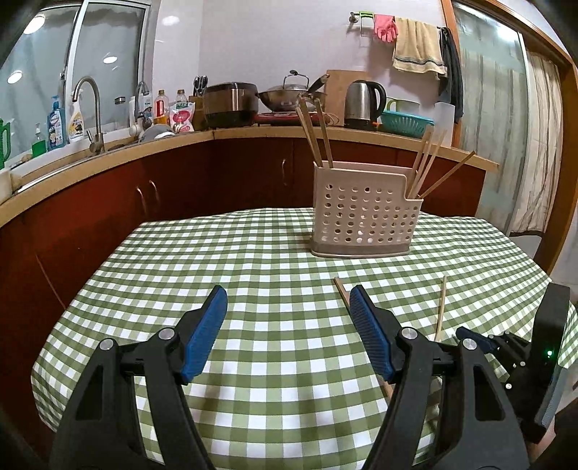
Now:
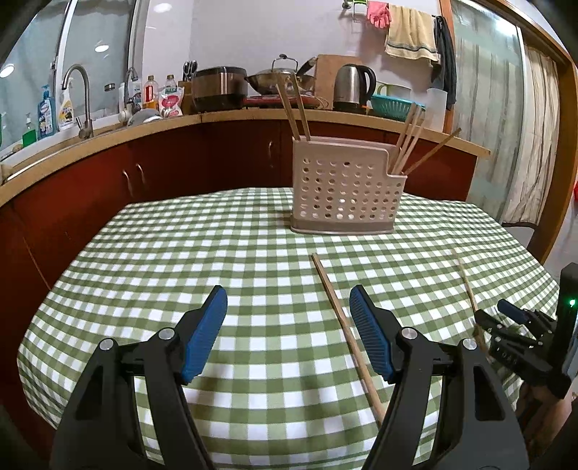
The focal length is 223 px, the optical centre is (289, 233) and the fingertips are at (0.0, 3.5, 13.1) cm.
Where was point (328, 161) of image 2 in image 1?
[350, 187]
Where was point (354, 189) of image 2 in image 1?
[374, 214]
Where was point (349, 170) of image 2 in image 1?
[369, 196]
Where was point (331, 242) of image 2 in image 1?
[351, 266]
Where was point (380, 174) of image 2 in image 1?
[399, 199]
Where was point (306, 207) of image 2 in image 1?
[327, 232]
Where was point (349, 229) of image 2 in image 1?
[368, 252]
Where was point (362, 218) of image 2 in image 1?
[381, 241]
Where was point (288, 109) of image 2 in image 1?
[314, 136]
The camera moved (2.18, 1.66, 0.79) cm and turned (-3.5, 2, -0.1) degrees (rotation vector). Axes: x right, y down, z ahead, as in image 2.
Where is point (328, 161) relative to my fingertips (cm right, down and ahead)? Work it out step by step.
In image 1: (350, 187)
Lens distortion: small
With the camera's turn undone = (350, 187) rotated by (3.5, -2, 0.1) degrees = (343, 173)
Shift in x = 343 − 328 = 15 px
Pixels from centre = 343 − 289 = 54 px
Depth = (focal length × move right − pixels from centre × move ahead) / shift = (223 × 2.18 − 54 × 0.79) / 15 = (486.14 − 42.66) / 15 = 443.48 / 15 = 29.6 cm
Right of the camera ≈ 5.4 cm
Down from the camera ≈ -10.0 cm
From the fingertips = (right, down, depth) − fingertips = (5.4, -10.0, 29.6) − (0.0, 3.5, 13.1) = (5.4, -13.5, 16.5) cm
Between the fingers? no
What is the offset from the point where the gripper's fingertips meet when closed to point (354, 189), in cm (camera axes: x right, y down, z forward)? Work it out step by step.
In image 1: (374, 214)
Lens distortion: too large to triangulate
Depth ≈ 32.4 cm
Right of the camera ≈ 9.9 cm
Down from the camera ≈ -6.6 cm
From the fingertips = (right, down, depth) − fingertips = (9.9, -6.6, 32.4) − (0.0, 3.5, 13.1) = (9.9, -10.1, 19.3) cm
Between the fingers? no
